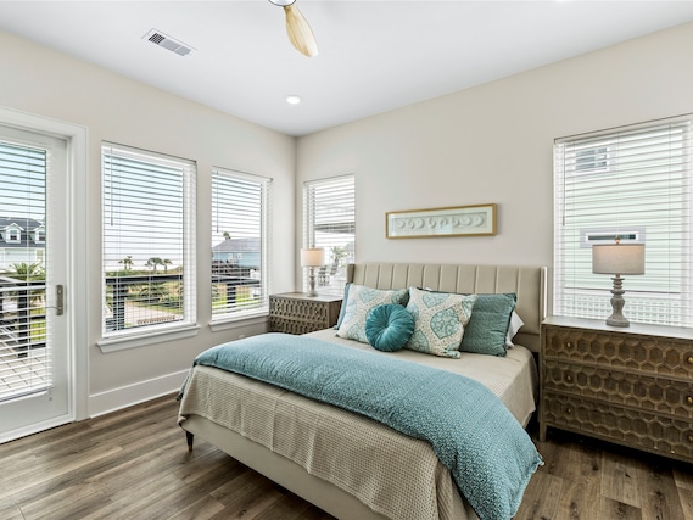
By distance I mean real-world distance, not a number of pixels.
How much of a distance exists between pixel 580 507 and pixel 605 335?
0.98m

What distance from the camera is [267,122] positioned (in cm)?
403

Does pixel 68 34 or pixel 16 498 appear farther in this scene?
pixel 68 34

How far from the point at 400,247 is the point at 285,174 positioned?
1.73 meters

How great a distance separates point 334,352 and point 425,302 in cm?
90

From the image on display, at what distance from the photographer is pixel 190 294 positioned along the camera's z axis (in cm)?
356

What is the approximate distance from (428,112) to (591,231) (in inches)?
68.7

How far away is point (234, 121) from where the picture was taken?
3.86 m

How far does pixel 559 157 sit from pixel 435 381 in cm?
218

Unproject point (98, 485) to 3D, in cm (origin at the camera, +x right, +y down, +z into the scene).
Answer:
(-137, 124, 203)

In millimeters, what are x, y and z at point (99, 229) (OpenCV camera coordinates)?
(-1955, -240, 2917)

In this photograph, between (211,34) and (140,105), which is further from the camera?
(140,105)

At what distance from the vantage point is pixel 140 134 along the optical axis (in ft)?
10.3

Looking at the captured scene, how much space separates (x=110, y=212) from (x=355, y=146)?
2.41m

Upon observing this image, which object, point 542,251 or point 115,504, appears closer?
point 115,504

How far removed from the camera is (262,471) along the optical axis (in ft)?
6.41

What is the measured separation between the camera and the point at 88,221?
2.84 metres

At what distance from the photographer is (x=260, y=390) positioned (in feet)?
6.48

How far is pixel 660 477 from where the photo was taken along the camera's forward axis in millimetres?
2076

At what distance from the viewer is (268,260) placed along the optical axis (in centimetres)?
431

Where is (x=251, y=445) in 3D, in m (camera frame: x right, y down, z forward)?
(-0.51, 0.99, 1.98)

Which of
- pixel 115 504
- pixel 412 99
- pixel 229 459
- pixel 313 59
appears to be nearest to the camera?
pixel 115 504

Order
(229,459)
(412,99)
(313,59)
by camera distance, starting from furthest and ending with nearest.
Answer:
(412,99) > (313,59) > (229,459)
